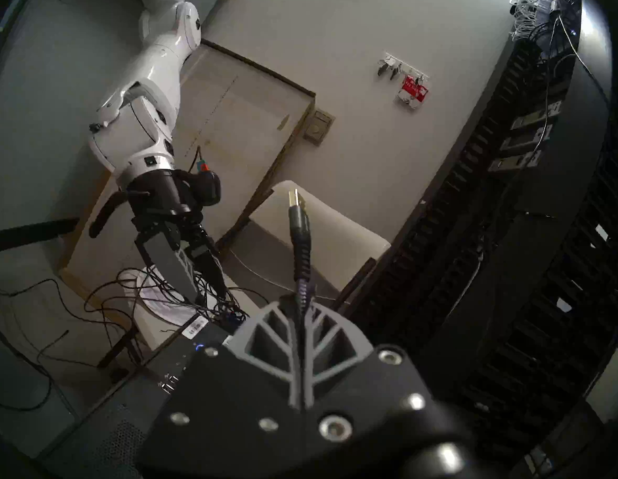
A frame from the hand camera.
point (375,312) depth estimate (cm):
107.5
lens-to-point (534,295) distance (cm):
32.3
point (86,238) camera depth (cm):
99.2
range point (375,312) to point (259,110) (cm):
96.1
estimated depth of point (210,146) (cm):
98.6
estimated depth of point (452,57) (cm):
94.2
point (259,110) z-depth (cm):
98.3
